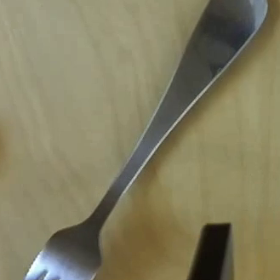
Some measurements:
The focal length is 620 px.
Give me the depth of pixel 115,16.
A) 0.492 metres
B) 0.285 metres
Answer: B)
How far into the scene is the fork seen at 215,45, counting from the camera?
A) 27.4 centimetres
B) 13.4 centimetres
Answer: A)
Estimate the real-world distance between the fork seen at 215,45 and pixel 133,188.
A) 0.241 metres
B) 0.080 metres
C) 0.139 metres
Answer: B)
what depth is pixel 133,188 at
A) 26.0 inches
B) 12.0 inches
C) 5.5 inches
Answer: B)
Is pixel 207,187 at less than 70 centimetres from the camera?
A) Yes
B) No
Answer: A)
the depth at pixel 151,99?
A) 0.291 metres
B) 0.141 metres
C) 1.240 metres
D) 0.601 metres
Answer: A)
